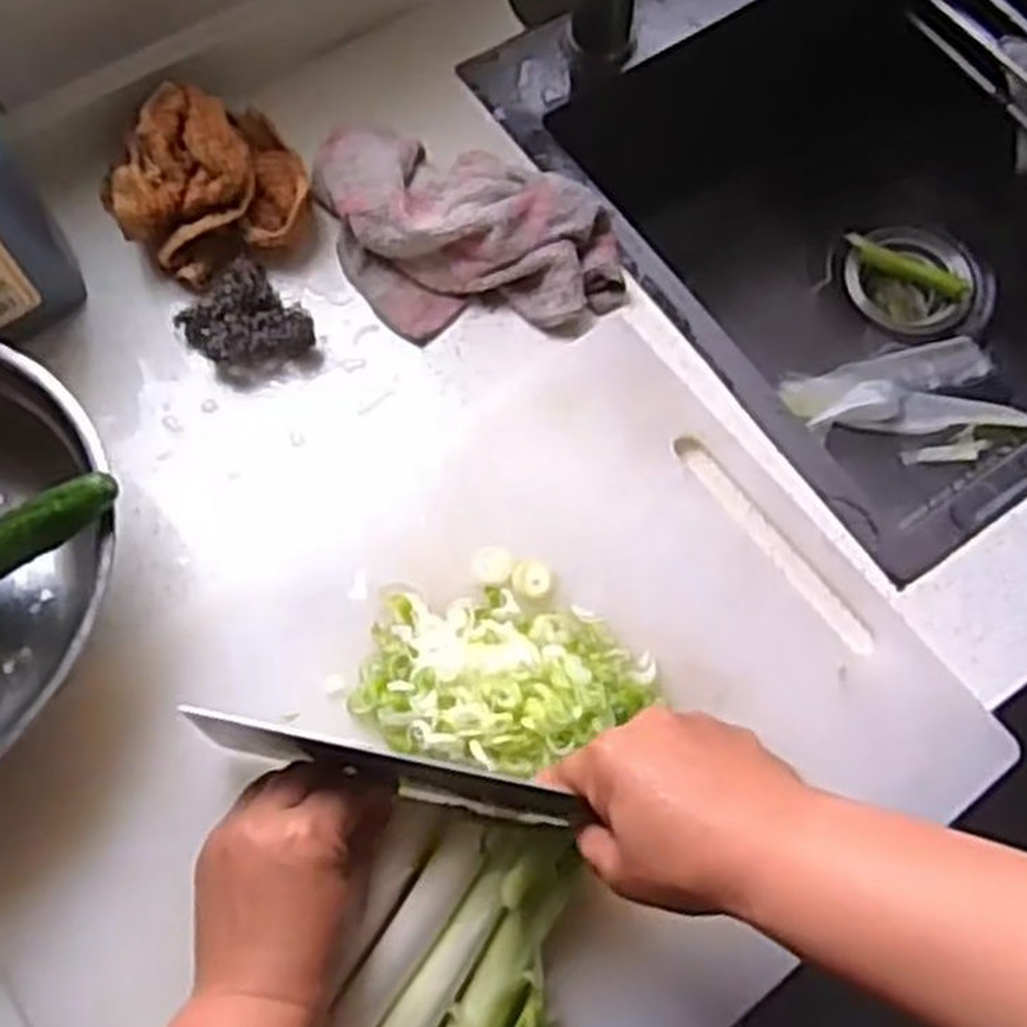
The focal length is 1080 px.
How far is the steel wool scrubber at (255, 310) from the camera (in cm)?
67.2
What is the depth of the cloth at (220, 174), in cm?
68.8
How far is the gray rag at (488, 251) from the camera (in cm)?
68.6
